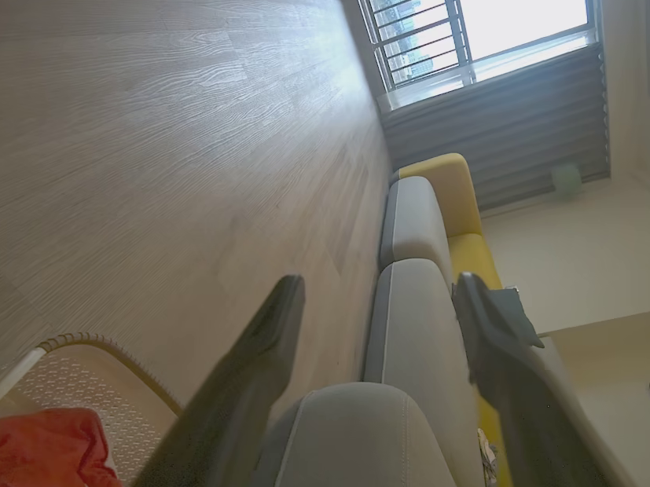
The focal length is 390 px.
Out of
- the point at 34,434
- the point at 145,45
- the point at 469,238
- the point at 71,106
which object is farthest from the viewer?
the point at 469,238

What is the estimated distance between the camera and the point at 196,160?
0.90 meters

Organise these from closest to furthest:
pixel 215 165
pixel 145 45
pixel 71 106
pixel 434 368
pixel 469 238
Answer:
1. pixel 71 106
2. pixel 145 45
3. pixel 215 165
4. pixel 434 368
5. pixel 469 238

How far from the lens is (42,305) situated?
1.745 feet

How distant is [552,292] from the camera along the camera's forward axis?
2533mm

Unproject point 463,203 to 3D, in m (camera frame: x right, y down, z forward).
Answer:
(1.102, -0.323, 2.974)

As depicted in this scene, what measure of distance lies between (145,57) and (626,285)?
2869mm

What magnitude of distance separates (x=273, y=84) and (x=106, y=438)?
48.08 inches

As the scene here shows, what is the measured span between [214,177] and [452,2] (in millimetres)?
3231

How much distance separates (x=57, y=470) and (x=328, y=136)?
5.518ft

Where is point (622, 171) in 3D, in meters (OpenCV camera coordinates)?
(2.850, -0.697, 3.277)

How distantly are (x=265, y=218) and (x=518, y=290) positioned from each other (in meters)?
2.28

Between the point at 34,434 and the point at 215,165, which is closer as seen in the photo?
the point at 34,434

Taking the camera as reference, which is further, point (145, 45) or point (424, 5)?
point (424, 5)

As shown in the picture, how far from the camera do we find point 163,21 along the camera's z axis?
91.5cm

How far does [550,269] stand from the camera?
273.4 centimetres

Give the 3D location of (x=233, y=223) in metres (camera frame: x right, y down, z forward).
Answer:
(-0.213, -0.047, 0.962)

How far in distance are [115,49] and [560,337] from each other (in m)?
2.59

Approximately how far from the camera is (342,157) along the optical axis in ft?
6.62

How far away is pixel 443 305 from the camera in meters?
1.60

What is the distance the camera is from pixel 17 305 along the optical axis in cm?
50.6

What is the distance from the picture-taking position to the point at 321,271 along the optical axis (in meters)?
1.38

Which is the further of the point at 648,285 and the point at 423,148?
the point at 423,148
